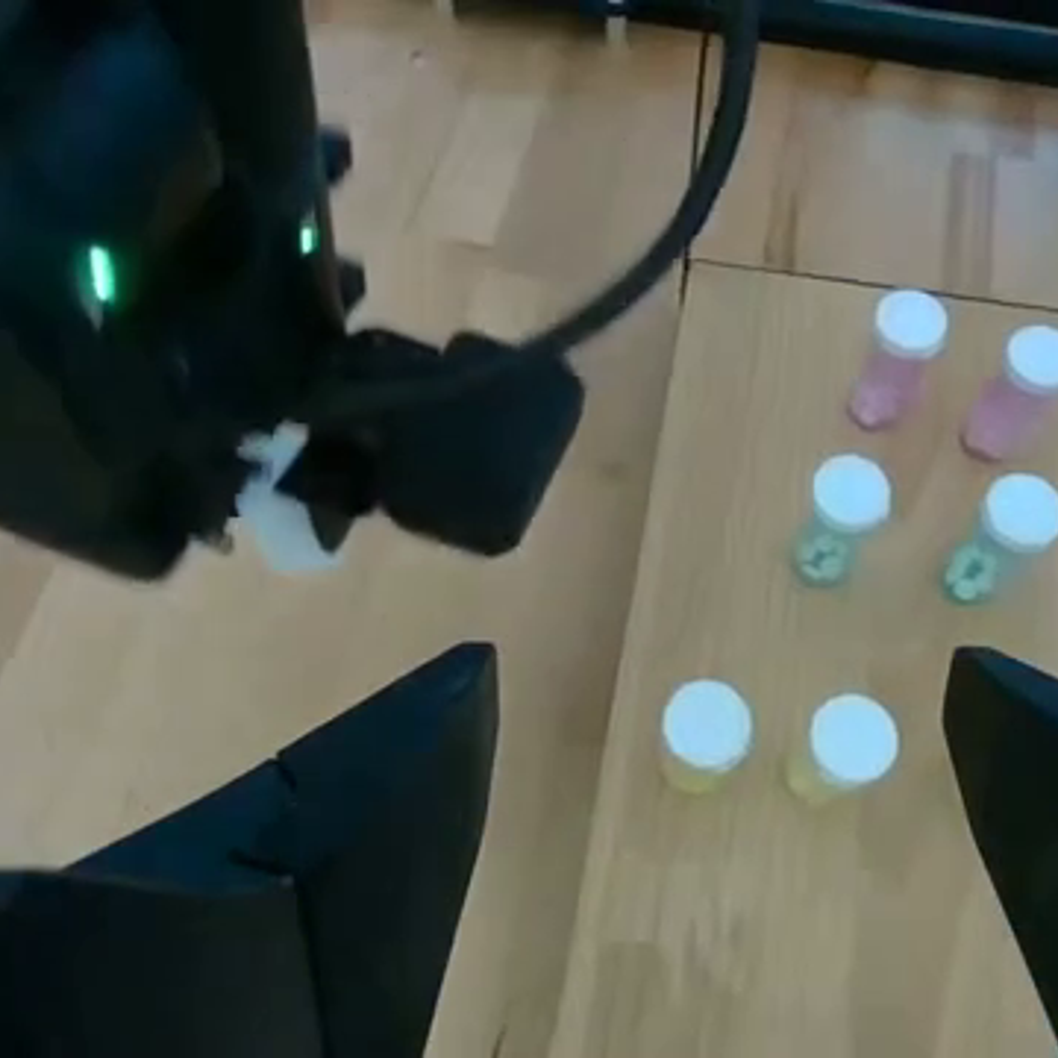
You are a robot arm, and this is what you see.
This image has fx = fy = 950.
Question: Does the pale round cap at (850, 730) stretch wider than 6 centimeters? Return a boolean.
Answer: false

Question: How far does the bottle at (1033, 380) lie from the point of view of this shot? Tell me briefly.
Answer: Around 34.5 centimeters.

